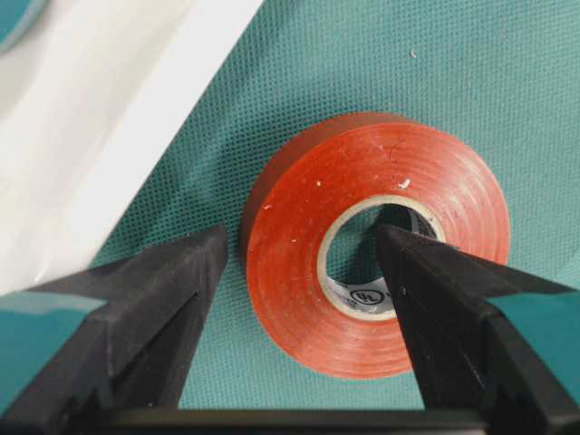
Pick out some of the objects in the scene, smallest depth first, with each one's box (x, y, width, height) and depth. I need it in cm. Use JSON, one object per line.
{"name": "white plastic tray", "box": [0, 0, 262, 295], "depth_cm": 14.3}
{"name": "red electrical tape roll", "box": [241, 113, 269, 266], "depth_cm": 14.7}

